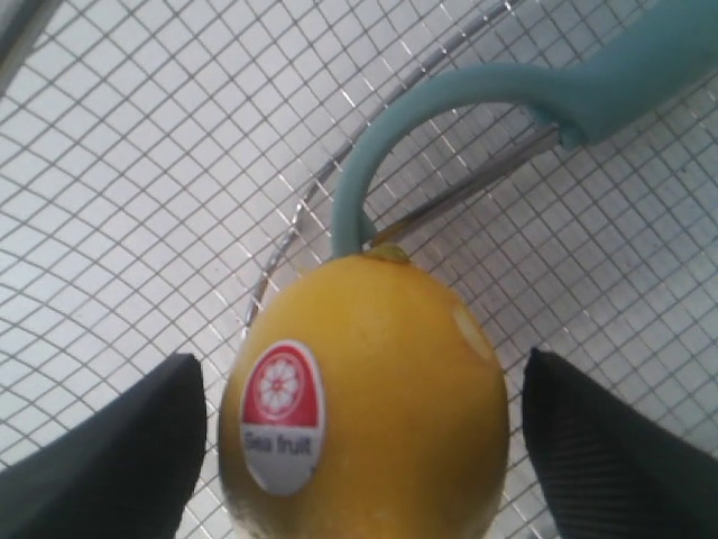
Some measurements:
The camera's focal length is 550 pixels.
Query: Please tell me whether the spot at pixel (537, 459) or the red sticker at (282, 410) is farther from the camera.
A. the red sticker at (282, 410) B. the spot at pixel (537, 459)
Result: B
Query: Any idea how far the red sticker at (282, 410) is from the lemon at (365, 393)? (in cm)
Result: 1.4 cm.
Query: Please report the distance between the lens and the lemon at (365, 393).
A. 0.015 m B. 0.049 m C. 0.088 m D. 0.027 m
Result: C
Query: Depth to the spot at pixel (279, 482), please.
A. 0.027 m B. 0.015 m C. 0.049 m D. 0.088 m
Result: D
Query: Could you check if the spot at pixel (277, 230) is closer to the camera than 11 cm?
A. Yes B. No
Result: B
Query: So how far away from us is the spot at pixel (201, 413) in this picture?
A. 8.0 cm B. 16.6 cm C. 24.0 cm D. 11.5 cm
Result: D
